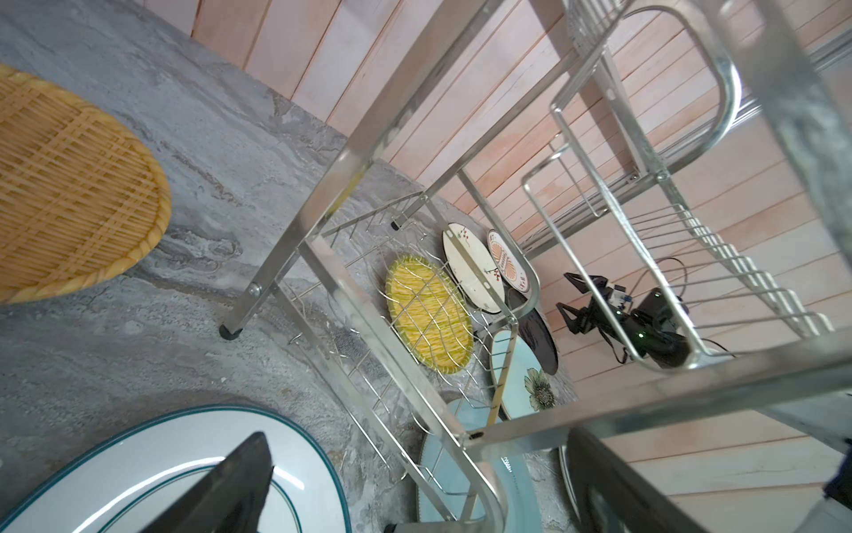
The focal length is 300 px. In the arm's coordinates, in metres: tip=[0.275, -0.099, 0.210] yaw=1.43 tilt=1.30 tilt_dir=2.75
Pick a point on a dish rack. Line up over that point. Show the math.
Dish rack: at (392, 232)
Spot straight below the gripper: (222, 515)
Error right in the image ~ 0.119 m
Error up in the image ~ 0.362 m
Image right, in the arm's axes = (cos(yaw), sin(yaw)) = (cos(1.43), sin(1.43)) = (0.140, 0.990)
Image up, in the arm's axes = (-sin(yaw), cos(yaw)) = (-0.990, 0.140)
Move = error right * image right + error up * image up = 0.119 * (0.140, 0.990) + 0.362 * (-0.990, 0.140) = (-0.342, 0.168) m
Goal = tip + move = (0.275, -0.099) + (-0.342, 0.168) = (-0.067, 0.069) m
Distance to move = sqrt((-0.342)**2 + 0.168**2) = 0.381 m
Lined up already (within 0.02 m)? 0.381 >= 0.02, so no
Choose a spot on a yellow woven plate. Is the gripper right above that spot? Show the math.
Yellow woven plate: at (433, 324)
Spot straight below the gripper: (222, 515)
Error right in the image ~ 0.202 m
Error up in the image ~ 0.223 m
Image right, in the arm's axes = (cos(yaw), sin(yaw)) = (cos(1.43), sin(1.43)) = (0.140, 0.990)
Image up, in the arm's axes = (-sin(yaw), cos(yaw)) = (-0.990, 0.140)
Move = error right * image right + error up * image up = 0.202 * (0.140, 0.990) + 0.223 * (-0.990, 0.140) = (-0.192, 0.231) m
Goal = tip + move = (0.275, -0.099) + (-0.192, 0.231) = (0.083, 0.132) m
Distance to move = sqrt((-0.192)**2 + 0.231**2) = 0.300 m
Lined up (within 0.02 m)? 0.300 >= 0.02, so no
